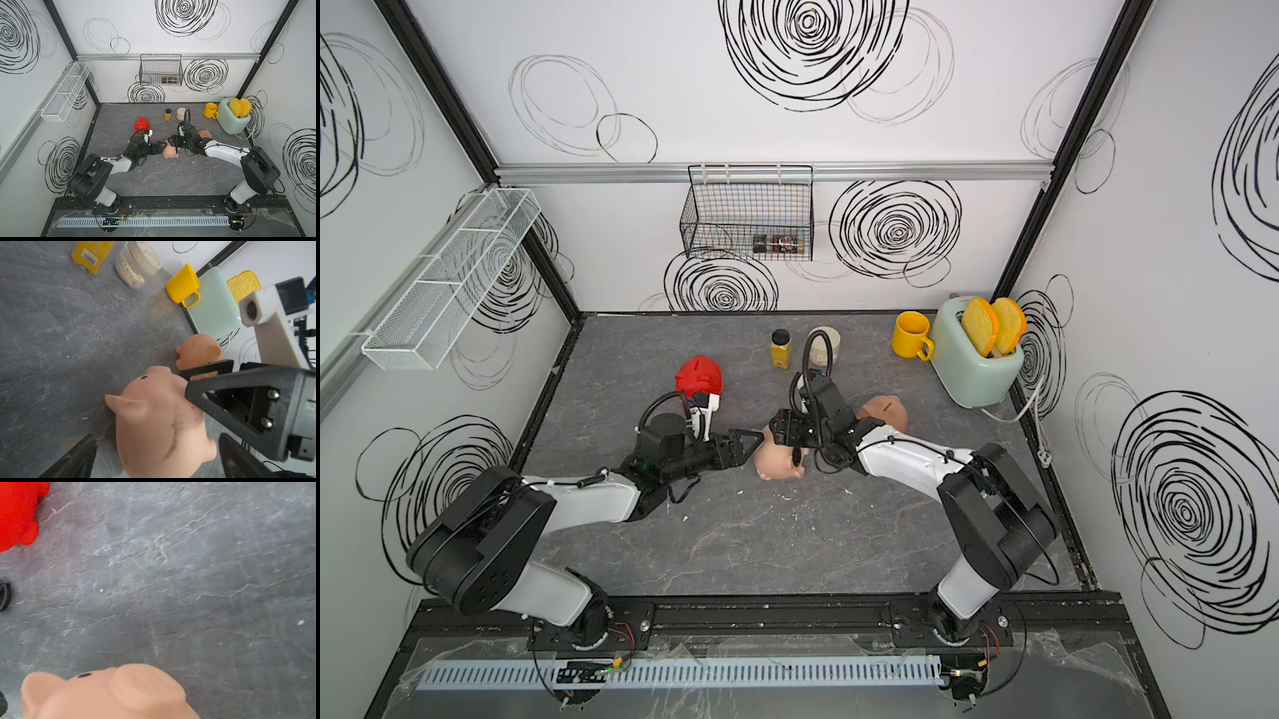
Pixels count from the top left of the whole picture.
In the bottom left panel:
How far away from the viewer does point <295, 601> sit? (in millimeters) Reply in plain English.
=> The distance from the camera to point <295, 601> is 170 mm.
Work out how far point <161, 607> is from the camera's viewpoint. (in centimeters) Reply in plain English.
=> Point <161, 607> sits 19.5 cm from the camera.
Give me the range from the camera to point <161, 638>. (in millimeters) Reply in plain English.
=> Point <161, 638> has a depth from the camera of 191 mm.
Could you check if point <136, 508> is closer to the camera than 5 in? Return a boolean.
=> false
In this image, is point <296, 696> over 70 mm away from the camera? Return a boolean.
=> true
